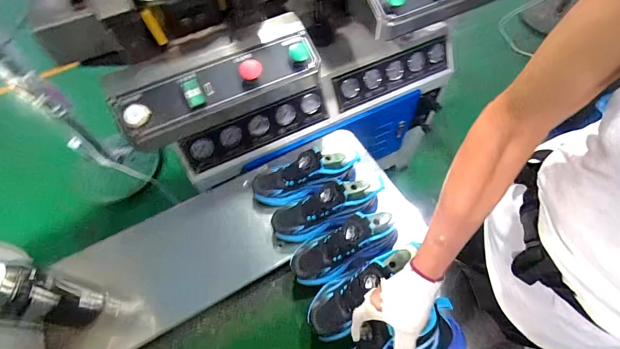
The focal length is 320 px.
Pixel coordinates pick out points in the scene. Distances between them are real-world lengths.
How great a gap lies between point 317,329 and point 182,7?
65.2 cm

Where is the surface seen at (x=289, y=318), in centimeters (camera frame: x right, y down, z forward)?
(-4.0, 28.6, 63.5)

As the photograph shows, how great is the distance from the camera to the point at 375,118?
104.0 centimetres

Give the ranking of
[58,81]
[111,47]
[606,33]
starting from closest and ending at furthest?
[606,33]
[111,47]
[58,81]

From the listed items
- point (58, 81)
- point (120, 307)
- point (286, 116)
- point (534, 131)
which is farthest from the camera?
point (58, 81)

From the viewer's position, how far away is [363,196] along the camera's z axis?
64.7 centimetres

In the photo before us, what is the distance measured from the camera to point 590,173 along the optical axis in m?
0.336

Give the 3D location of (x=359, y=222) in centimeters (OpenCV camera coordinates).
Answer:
(8.8, 8.6, 57.0)

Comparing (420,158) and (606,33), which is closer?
(606,33)

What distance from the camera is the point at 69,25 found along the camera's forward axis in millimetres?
571

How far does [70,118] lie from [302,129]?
0.966 meters

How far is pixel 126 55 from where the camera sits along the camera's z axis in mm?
641

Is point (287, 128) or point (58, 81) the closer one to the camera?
point (287, 128)

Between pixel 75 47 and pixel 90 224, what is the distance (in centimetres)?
116.0

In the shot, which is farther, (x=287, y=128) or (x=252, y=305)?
(x=287, y=128)

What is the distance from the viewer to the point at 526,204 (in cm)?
45.1

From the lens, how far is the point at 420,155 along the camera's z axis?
1.631 metres

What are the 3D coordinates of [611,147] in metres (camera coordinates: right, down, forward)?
(0.251, -0.022, 0.266)

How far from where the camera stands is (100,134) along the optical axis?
4.351 feet

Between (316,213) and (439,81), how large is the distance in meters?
0.702

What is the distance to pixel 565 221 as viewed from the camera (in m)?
0.365

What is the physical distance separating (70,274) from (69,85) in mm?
850

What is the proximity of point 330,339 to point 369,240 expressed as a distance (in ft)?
0.619
